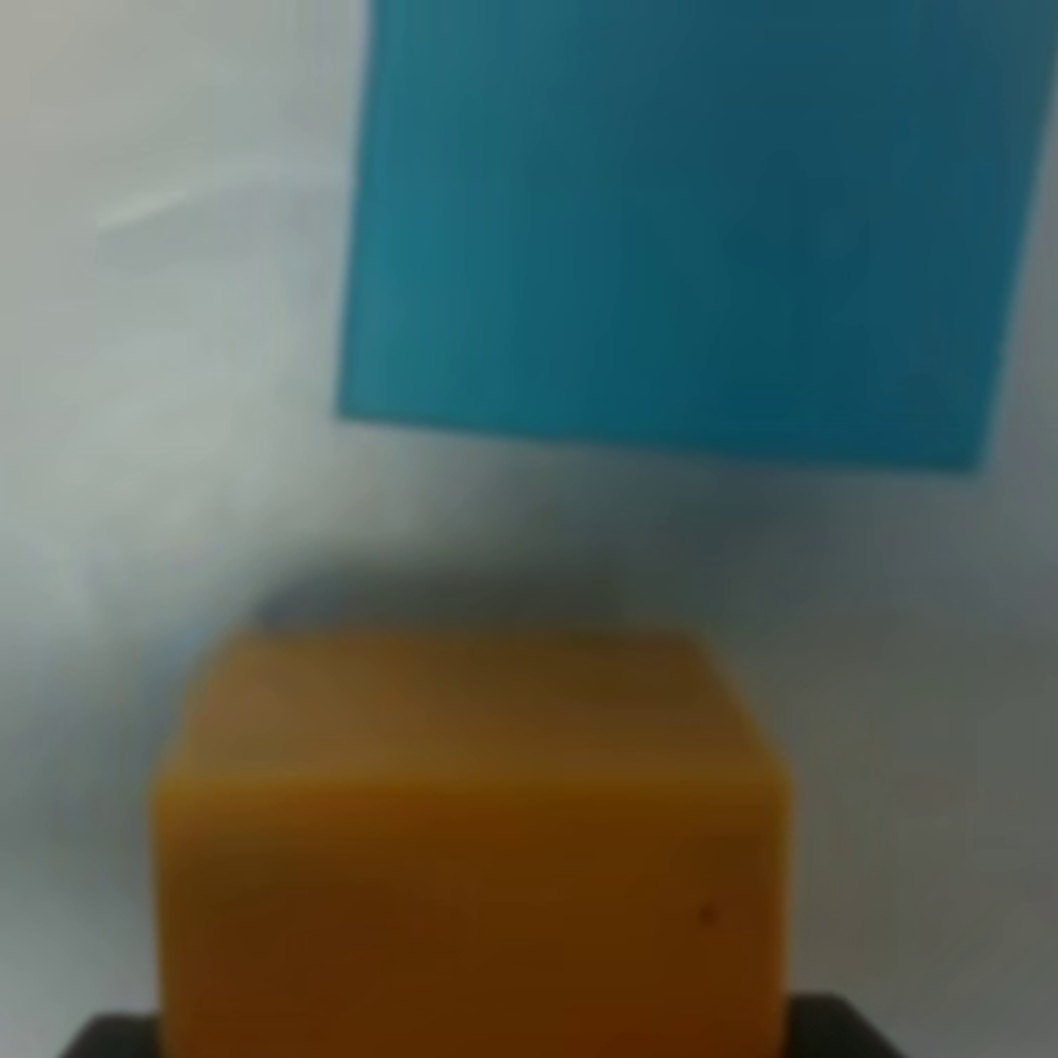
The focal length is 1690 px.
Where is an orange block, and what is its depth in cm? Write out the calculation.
Location: (476, 873)
Endpoints: (165, 983), (781, 983)
Size in pixels = 781 - 165 = 616 px
Physical size: about 4.1 cm
Depth = focal length * physical size / size in pixels = 1690 * 4.1 / 616 = 11.2 cm
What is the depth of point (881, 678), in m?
0.146
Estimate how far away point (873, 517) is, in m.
0.142
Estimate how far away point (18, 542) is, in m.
0.149
